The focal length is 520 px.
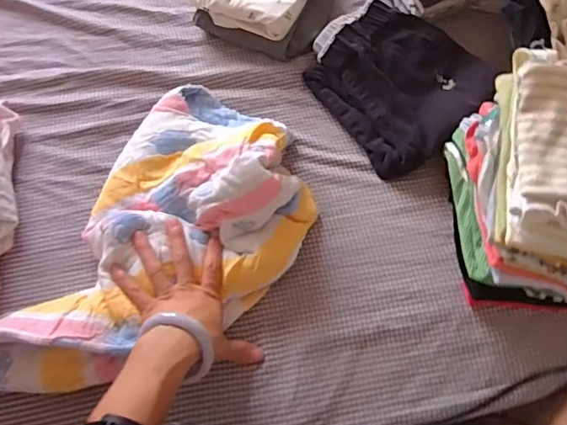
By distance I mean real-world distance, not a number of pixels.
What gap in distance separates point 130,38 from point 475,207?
53.2 centimetres

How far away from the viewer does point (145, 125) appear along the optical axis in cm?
65.9

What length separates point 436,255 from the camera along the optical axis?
1.974 feet

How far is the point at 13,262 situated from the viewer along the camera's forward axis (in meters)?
0.62

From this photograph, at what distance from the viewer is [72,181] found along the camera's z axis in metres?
0.67

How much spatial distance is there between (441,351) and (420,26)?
41.5 cm

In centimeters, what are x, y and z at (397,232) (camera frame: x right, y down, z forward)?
(13.4, 2.2, 61.6)

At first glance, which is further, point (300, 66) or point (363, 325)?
point (300, 66)

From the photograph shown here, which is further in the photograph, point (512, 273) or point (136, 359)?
point (512, 273)

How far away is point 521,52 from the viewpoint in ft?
1.77

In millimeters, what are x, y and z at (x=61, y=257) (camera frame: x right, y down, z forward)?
(-260, 50, 629)

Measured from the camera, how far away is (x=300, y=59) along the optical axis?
717mm

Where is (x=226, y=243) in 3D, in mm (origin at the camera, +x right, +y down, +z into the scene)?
(-63, 33, 590)

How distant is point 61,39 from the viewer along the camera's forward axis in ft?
2.50

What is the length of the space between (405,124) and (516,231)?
0.20 m

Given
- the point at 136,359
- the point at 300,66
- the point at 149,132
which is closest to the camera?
the point at 136,359

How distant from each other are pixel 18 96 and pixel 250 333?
455 millimetres

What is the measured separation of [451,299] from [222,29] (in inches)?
18.40

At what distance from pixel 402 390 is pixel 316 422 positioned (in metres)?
0.10

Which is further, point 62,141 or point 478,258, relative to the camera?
point 62,141

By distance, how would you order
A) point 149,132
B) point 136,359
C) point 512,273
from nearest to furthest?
1. point 136,359
2. point 512,273
3. point 149,132

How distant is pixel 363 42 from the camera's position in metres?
0.66

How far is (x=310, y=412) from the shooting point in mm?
554
